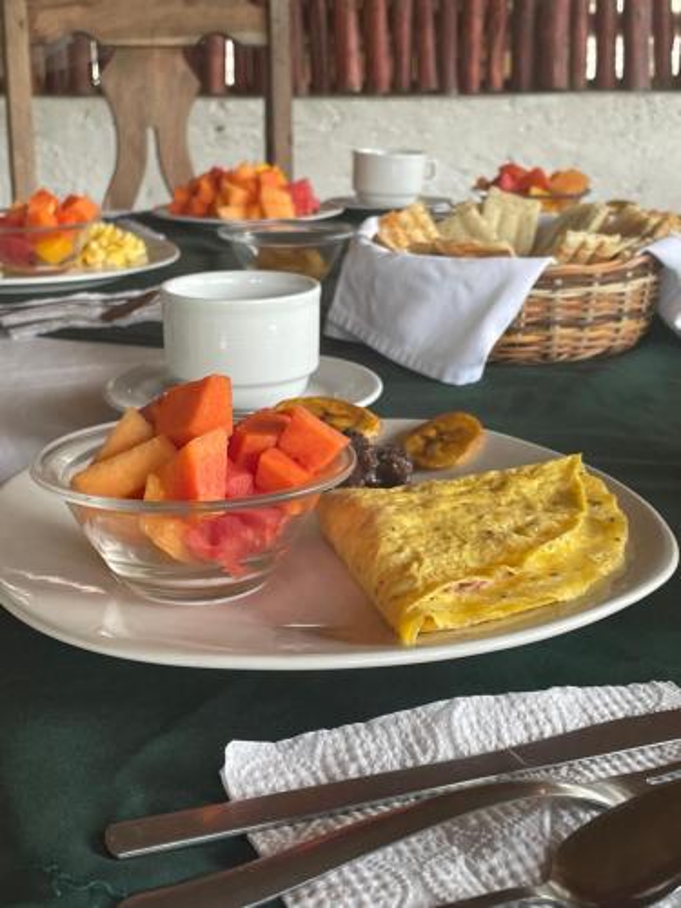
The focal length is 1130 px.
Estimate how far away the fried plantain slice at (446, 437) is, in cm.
83.3
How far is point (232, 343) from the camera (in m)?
0.96
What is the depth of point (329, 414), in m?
0.87
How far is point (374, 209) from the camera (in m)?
2.06
